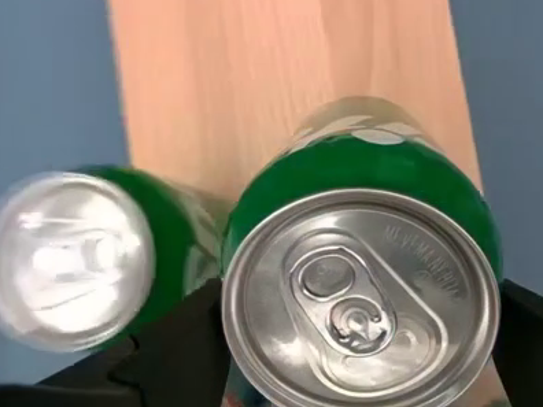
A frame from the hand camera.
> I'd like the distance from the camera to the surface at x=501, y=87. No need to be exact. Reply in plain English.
From the lens, the surface at x=501, y=87 is about 11 in away.
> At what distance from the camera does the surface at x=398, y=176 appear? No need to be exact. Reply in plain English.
In camera coordinates, the surface at x=398, y=176 has a depth of 3 in.
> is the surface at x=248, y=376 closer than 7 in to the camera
yes
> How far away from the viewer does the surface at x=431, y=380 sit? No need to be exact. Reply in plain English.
From the viewpoint of this photo, the surface at x=431, y=380 is 3 in away.
